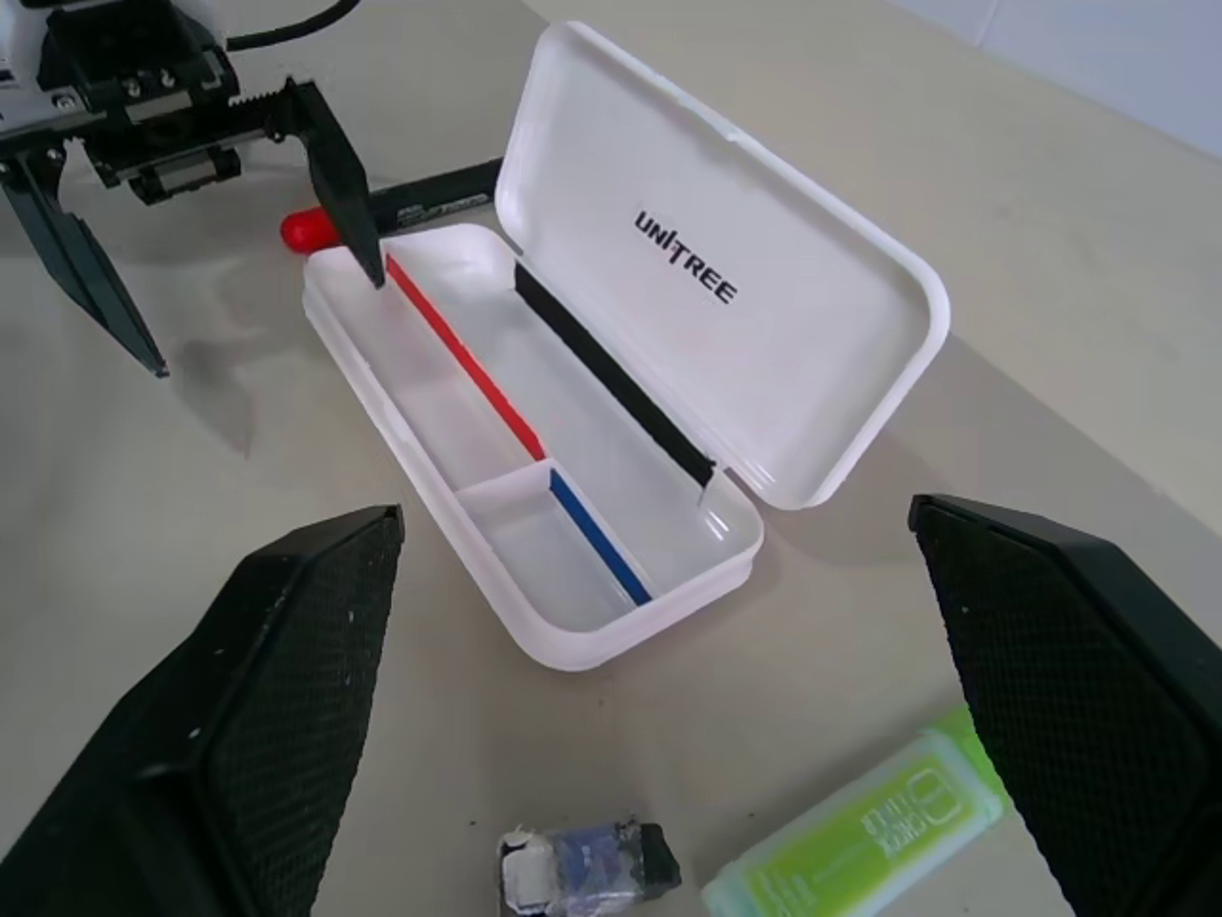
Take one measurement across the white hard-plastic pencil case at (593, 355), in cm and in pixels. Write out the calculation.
Real span ≈ 14.3 cm
Opposite edges: (432, 512), (789, 167)
Span in pixels = √((789 − 432)² + (512 − 167)²) = 496 px
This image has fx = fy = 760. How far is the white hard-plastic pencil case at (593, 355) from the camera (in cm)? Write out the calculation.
Distance from the camera = focal length × real span ÷ span in pixels = 760 × 14.3 ÷ 496 = 21.9 cm
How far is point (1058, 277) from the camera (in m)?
0.384
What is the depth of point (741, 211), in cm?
22.1
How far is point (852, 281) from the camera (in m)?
0.199
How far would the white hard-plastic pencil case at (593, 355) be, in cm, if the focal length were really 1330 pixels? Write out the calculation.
Distance from the camera = focal length × real span ÷ span in pixels = 1330 × 14.3 ÷ 496 = 38.3 cm
